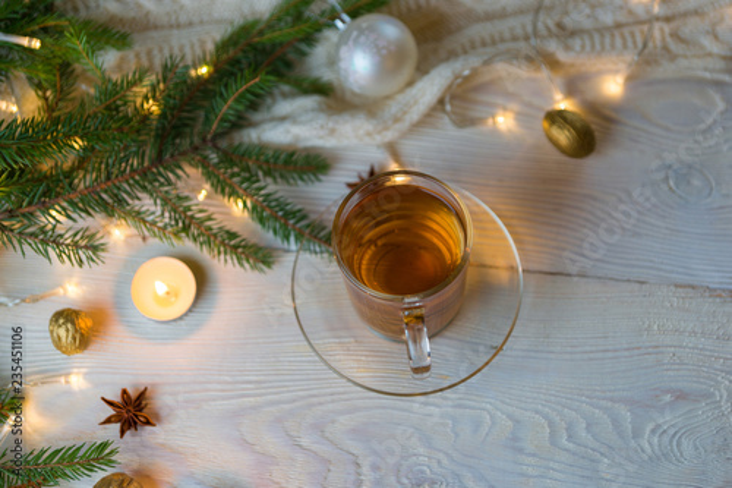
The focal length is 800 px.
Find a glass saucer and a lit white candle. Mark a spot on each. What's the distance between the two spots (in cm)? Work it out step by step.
Glass saucer: pixel (391, 355), depth ≈ 46.0 cm
Lit white candle: pixel (163, 289), depth ≈ 47.7 cm
Difference in the image plane ≈ 14.1 cm
Depth difference = 47.7 - 46.0 = 1.7 cm
Distance = sqrt(difference in the image plane^2 + depth difference^2) = sqrt(14.1^2 + 1.7^2) = 14.2 cm
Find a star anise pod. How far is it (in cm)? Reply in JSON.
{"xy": [128, 412], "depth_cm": 46.7}
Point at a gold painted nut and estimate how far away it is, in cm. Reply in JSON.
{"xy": [568, 132], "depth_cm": 49.0}
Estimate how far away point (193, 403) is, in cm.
47.5
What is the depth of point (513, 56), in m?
0.526
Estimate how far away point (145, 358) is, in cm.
48.5
